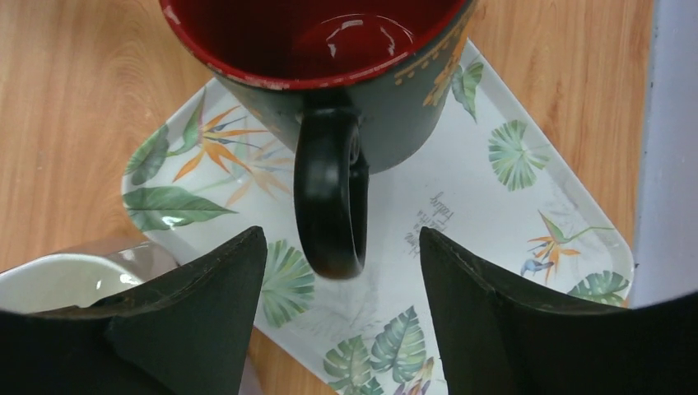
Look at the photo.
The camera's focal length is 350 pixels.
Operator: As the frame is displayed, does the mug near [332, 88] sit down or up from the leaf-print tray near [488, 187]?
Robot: up
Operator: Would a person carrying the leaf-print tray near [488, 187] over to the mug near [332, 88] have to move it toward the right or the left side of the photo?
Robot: left
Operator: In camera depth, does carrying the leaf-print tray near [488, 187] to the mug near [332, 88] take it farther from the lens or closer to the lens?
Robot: closer
